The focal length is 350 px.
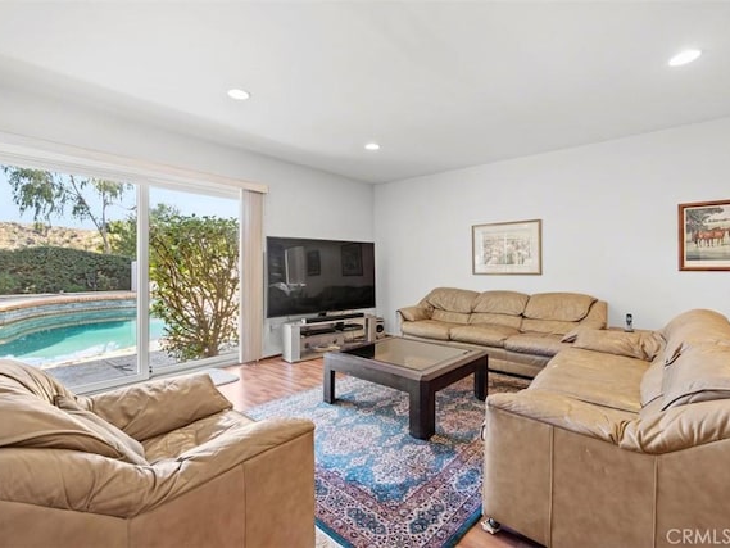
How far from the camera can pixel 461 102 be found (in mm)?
2857

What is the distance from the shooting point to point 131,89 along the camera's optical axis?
105 inches

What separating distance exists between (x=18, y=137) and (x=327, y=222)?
125 inches

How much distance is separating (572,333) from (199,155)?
4.10 m

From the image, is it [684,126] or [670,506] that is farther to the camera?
[684,126]

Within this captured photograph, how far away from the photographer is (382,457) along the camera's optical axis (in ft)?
6.92

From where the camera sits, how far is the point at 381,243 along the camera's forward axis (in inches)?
228

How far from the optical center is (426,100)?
2.84m

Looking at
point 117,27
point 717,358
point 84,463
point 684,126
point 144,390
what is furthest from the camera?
point 684,126

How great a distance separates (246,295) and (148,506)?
3.43 m

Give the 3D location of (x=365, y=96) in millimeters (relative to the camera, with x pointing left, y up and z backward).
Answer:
(-3, 1412, -2778)

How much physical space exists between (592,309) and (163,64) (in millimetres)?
4321

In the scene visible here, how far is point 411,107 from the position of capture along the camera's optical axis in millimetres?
2963

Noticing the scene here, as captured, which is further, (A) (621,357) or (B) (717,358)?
(A) (621,357)

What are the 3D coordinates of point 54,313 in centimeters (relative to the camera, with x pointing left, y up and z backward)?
(271, -35, -312)

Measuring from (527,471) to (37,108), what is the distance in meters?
4.12

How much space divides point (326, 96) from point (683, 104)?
2981 mm

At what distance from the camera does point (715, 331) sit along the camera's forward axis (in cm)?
173

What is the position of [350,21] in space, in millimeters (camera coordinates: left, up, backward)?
(76, 1399, -1930)

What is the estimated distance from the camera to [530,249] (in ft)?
14.0

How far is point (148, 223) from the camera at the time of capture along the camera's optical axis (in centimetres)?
358

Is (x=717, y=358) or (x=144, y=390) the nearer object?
(x=717, y=358)

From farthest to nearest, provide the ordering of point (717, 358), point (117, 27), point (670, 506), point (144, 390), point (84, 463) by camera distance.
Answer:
point (117, 27) > point (144, 390) > point (717, 358) > point (670, 506) > point (84, 463)
